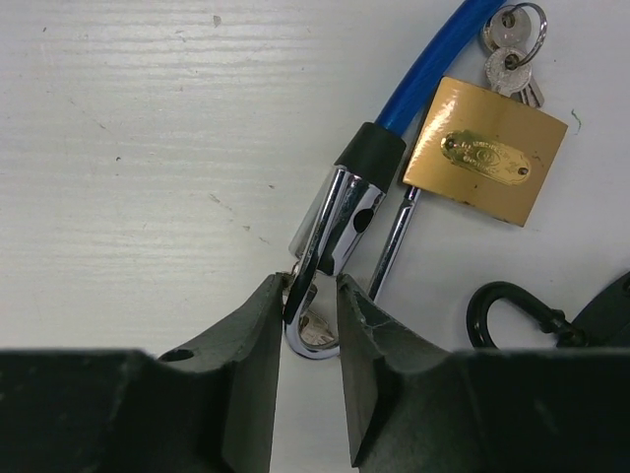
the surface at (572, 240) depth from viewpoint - 18 centimetres
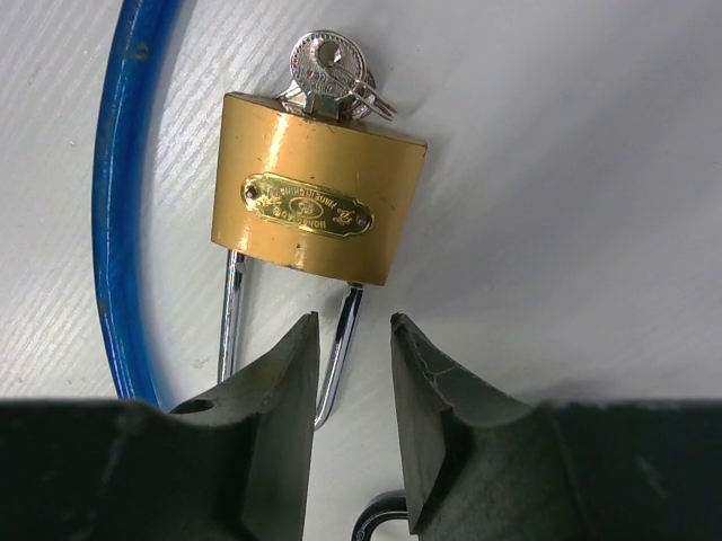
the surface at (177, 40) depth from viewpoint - 13 centimetres
